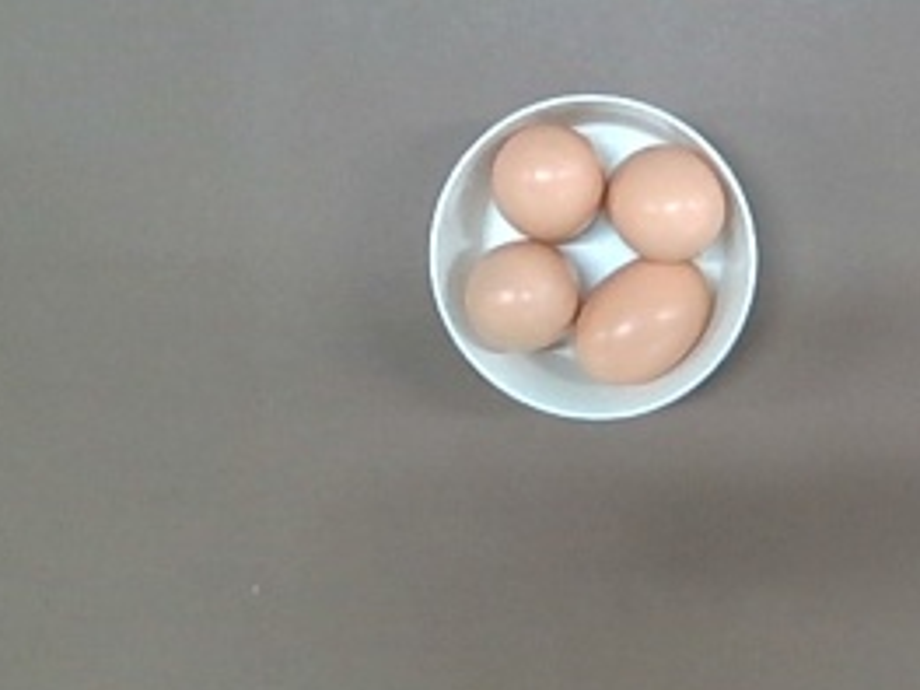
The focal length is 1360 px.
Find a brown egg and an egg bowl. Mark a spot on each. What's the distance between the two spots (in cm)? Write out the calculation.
Brown egg: pixel (641, 320), depth: about 49.1 cm
Egg bowl: pixel (620, 127), depth: about 50.7 cm
Offset across the image: about 7.2 cm
Depth offset = 50.7 - 49.1 = 1.6 cm
Distance = sqrt(offset across the image^2 + depth offset^2) = sqrt(7.2^2 + 1.6^2) = 7.4 cm
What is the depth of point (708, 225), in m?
0.479
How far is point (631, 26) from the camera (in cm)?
52.1
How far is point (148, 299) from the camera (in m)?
0.552
